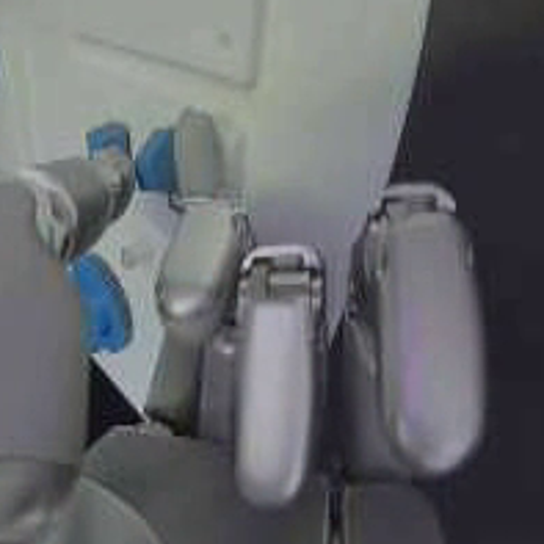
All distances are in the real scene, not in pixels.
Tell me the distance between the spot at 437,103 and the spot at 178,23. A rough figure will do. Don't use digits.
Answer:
Four inches.
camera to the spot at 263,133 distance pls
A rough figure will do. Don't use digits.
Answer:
Five inches.
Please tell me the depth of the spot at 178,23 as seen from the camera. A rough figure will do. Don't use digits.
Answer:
Five inches.
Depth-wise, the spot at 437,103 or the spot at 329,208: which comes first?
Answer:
The spot at 437,103.
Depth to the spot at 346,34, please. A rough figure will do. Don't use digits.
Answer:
Four inches.
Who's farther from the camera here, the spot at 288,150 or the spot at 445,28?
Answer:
The spot at 288,150.
